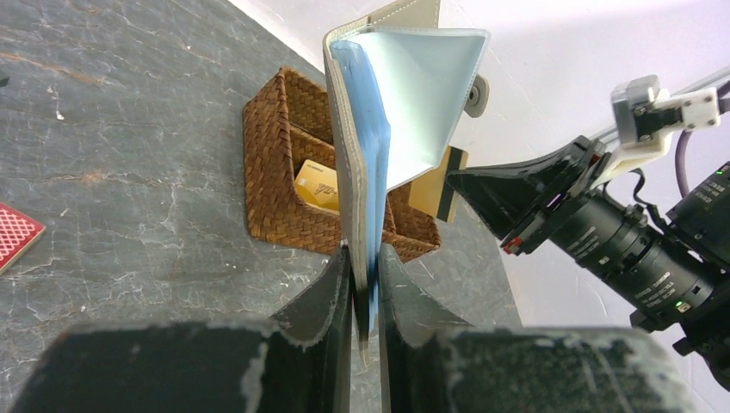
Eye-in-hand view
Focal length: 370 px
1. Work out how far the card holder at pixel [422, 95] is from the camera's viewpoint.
16.3 centimeters
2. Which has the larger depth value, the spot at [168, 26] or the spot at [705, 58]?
The spot at [705, 58]
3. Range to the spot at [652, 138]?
23.6 centimeters
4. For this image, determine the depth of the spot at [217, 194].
37.3 centimeters
